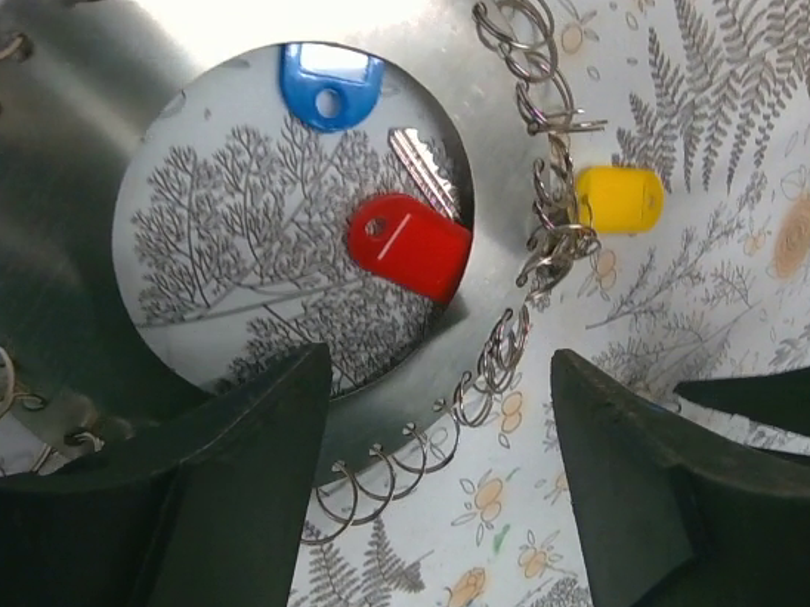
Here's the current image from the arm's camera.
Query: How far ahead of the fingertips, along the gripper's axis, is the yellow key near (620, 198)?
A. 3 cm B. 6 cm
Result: B.
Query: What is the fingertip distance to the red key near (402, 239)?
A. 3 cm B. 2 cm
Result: A.
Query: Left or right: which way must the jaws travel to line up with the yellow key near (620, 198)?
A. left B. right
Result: B.
